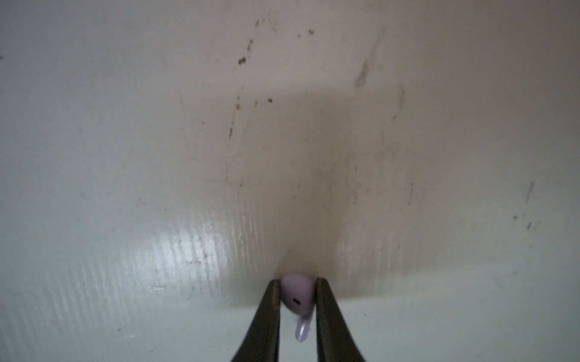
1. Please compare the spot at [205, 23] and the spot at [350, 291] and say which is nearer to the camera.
the spot at [205, 23]
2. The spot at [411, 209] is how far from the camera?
3.8 inches
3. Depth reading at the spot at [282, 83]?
3.1 inches
